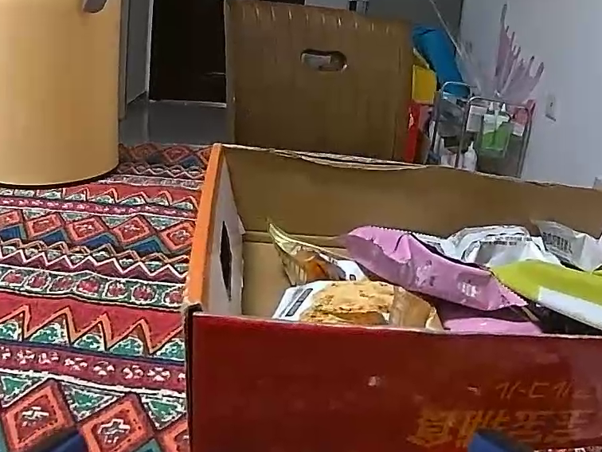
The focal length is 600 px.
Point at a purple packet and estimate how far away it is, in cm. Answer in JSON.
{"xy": [428, 266], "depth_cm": 28.5}
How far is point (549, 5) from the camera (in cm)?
171.7
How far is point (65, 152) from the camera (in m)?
0.484
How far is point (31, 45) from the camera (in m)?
0.434
